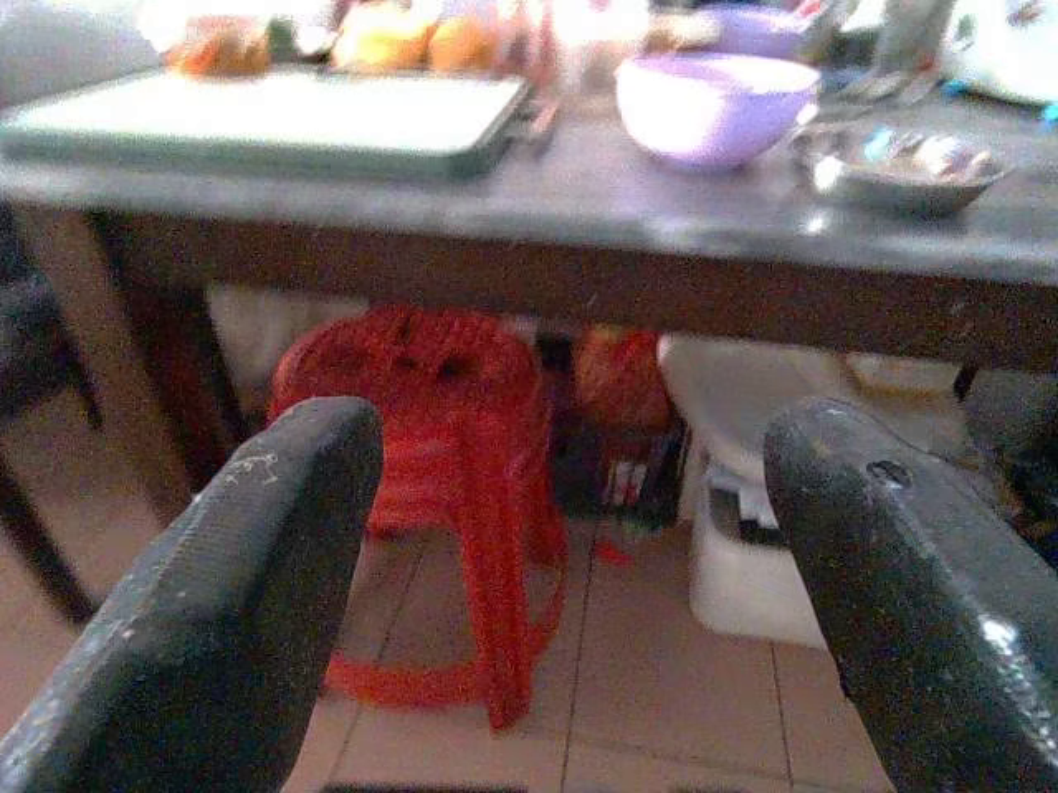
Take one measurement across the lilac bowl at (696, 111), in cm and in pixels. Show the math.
Physical size: about 12.3 cm
Edges: (620, 111), (799, 111)
Apparent size = 799 - 620 = 179 px
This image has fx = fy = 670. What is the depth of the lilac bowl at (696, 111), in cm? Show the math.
Distance from the camera = focal length * physical size / apparent size = 670 * 12.3 / 179 = 46.0 cm
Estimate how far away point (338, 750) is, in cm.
85.8
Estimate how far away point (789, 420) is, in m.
0.095
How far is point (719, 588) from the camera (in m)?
0.931
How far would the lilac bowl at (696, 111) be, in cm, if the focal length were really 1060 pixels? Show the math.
Distance from the camera = focal length * physical size / apparent size = 1060 * 12.3 / 179 = 72.8 cm
